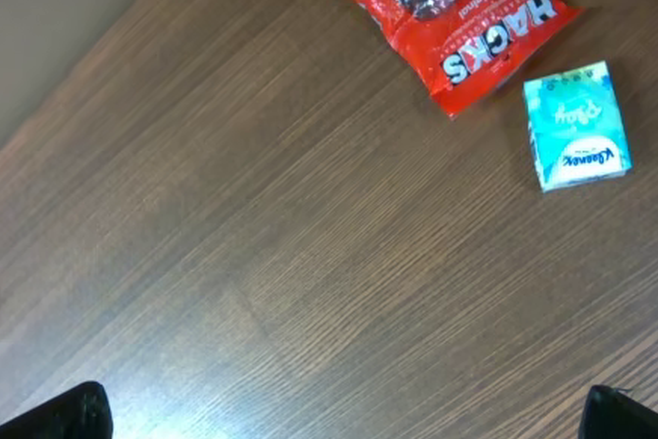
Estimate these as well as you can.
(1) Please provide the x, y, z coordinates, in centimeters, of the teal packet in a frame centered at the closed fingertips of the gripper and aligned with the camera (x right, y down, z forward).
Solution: [15.1, -8.8, 21.9]
